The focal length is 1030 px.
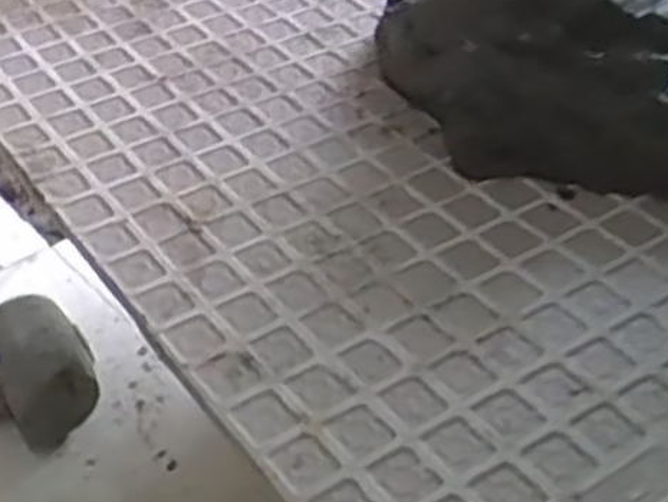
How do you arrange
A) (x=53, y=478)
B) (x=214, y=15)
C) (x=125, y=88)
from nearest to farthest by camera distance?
(x=125, y=88) < (x=214, y=15) < (x=53, y=478)

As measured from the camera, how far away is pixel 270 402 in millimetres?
437

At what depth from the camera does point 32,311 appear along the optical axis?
0.85 m

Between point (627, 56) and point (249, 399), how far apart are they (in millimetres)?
274

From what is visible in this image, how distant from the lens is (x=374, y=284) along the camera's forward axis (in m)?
0.49

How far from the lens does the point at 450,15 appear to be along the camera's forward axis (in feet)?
2.06

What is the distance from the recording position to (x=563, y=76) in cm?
55.9

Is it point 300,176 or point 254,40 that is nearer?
point 300,176

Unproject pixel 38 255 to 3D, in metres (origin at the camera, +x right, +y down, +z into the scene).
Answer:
(-0.296, 0.005, 1.008)

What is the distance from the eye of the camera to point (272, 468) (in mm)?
412

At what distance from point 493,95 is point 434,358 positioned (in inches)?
7.40

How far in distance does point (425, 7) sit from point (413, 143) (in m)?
0.10

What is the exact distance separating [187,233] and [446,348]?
14.7 centimetres

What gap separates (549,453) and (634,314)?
3.67 inches

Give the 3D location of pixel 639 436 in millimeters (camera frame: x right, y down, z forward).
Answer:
(123, 74, 430)

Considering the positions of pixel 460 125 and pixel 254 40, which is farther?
pixel 254 40

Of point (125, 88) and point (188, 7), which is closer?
point (125, 88)

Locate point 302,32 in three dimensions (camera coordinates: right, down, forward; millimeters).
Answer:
(-21, -148, 688)

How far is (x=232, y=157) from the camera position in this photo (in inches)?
22.65

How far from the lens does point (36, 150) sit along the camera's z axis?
573 mm

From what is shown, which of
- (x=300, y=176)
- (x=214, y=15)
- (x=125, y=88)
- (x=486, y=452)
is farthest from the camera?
(x=214, y=15)

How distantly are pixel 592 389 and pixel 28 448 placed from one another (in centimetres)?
54.9

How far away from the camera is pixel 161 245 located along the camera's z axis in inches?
20.25
